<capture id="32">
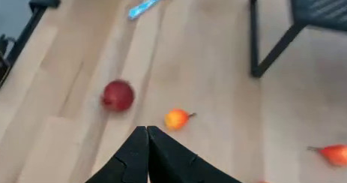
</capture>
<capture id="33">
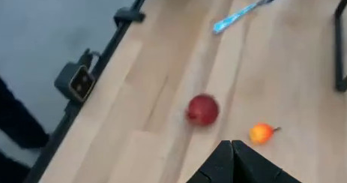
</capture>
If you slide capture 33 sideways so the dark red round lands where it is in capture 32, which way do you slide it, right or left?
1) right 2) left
2
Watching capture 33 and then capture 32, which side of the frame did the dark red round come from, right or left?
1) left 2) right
2
